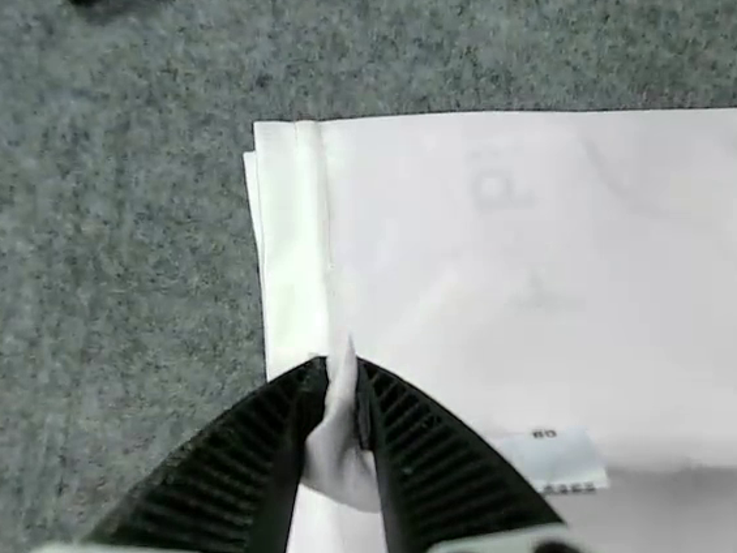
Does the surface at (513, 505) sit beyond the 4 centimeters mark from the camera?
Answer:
yes
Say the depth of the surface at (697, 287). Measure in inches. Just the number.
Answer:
7.0
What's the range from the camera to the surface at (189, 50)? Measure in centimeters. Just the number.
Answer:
17.8
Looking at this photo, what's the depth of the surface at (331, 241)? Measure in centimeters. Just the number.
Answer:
17.3
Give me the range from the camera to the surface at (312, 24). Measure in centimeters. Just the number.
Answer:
18.0
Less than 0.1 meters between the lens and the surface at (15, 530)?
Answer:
no
